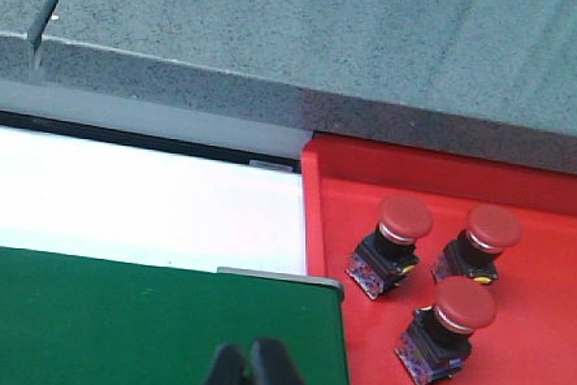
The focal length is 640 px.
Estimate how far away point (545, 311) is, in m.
0.498
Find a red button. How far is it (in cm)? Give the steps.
Location: (403, 213)
Opposite edges: (380, 204), (430, 229)
Size in the image = sqrt((430 - 380)**2 + (229 - 204)**2) = 56 px
Real size ~ 3.7 cm
Depth = focal length * real size / size in the image = 640 * 3.7 / 56 = 42.3 cm
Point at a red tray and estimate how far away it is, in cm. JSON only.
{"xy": [568, 363], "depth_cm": 46.7}
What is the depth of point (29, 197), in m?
0.480
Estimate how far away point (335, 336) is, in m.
0.365
